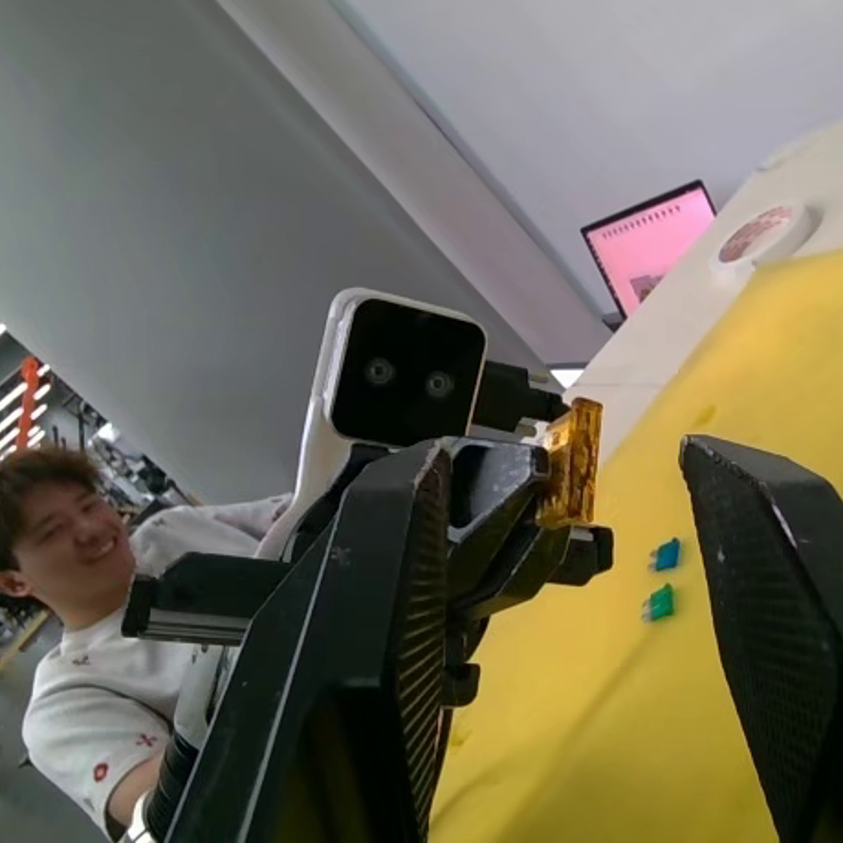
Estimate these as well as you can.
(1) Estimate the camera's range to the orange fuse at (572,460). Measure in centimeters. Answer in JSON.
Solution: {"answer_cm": 11.1}
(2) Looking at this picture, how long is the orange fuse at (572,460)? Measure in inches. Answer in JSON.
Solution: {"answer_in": 0.8}
